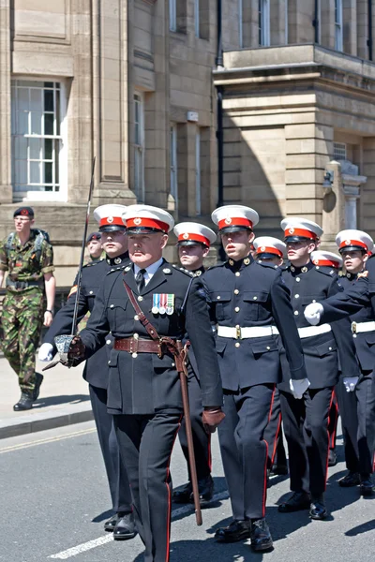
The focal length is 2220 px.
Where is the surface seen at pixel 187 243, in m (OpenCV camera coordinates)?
(0.00, -0.28, 16.52)

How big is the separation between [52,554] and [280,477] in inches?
188

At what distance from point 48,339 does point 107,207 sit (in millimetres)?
1399

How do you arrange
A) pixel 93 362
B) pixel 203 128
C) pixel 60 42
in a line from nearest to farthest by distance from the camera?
pixel 93 362, pixel 60 42, pixel 203 128

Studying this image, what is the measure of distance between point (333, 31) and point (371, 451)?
1736 inches

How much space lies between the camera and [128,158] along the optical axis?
40000 millimetres

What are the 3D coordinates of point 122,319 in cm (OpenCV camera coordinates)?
(-35, 21, 1187)

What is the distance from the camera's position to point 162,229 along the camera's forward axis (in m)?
11.9

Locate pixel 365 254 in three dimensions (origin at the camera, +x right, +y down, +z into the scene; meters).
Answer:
(1.36, -0.20, 17.03)

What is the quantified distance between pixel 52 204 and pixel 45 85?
2.27 m

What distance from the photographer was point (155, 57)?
43.3m

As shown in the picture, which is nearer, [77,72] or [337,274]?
[337,274]

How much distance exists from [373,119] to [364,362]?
40.8 m

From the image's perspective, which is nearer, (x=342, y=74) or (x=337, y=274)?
(x=337, y=274)

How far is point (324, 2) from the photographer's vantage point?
194 ft

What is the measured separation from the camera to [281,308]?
44.1 ft

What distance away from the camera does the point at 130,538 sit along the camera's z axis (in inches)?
532

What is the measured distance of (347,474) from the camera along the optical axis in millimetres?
17235

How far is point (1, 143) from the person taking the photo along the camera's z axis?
123 ft

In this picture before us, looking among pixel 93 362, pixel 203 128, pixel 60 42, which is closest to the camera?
pixel 93 362

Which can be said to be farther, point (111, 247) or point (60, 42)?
point (60, 42)

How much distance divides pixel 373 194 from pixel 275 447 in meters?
45.4

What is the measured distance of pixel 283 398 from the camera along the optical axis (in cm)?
1546
